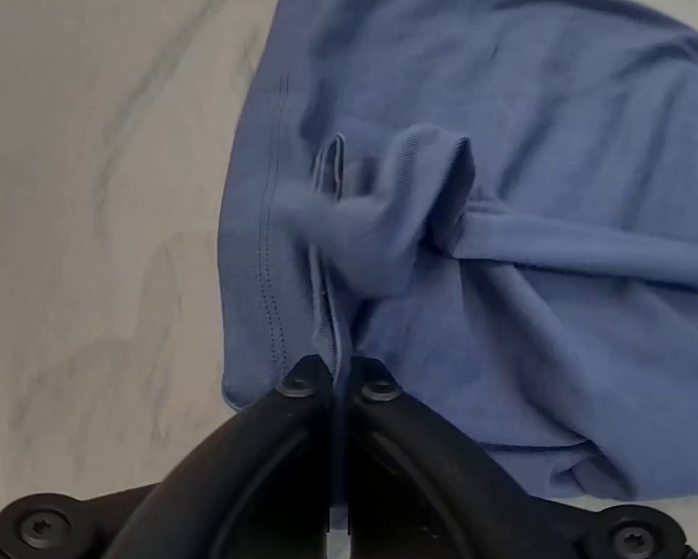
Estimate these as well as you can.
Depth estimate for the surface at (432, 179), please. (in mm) Roughly 144 mm.
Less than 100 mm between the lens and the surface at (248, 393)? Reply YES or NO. NO
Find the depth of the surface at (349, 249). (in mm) About 138 mm.
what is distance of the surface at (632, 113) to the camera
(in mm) 198 mm, roughly.
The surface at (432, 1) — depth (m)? Roughly 0.202 m.
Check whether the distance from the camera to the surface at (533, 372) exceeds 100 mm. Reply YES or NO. YES
